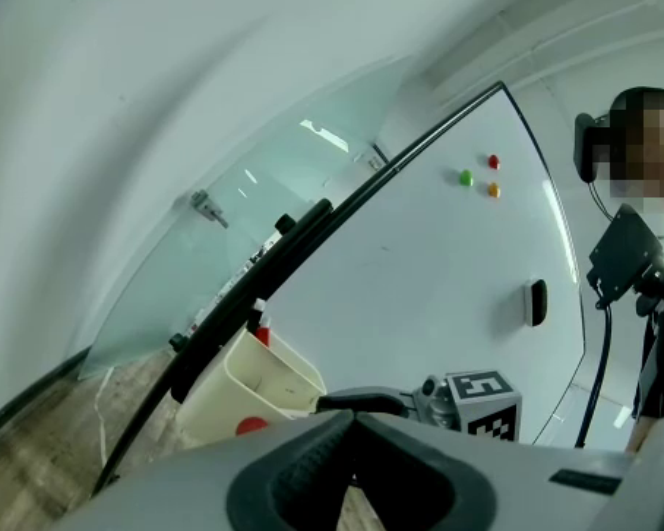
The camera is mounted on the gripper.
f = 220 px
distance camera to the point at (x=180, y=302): 117 centimeters
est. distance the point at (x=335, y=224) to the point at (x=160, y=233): 80 centimeters
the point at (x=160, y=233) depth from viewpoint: 74 centimeters
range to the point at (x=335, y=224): 28 centimeters
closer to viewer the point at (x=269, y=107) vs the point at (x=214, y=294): the point at (x=269, y=107)
